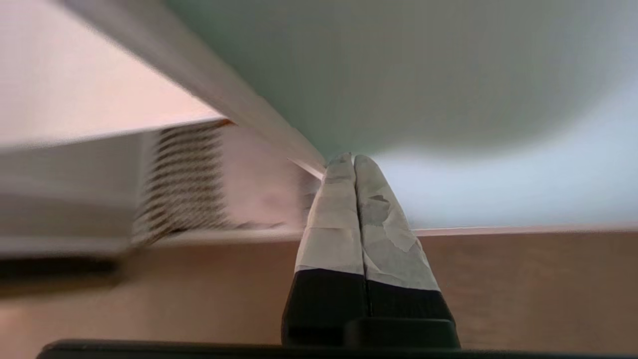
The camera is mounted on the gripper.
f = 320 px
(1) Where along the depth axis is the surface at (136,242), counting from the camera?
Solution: It's about 892 mm away.
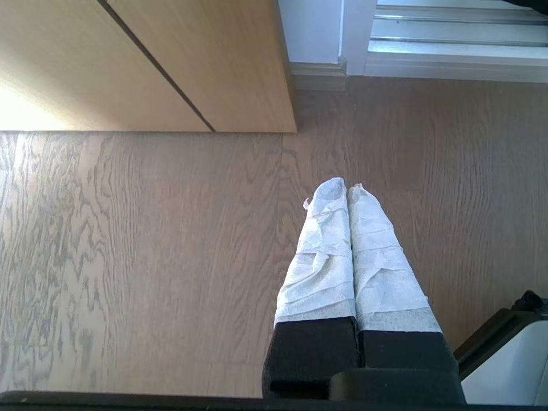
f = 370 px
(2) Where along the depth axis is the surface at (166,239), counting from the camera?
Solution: It's about 723 mm away.
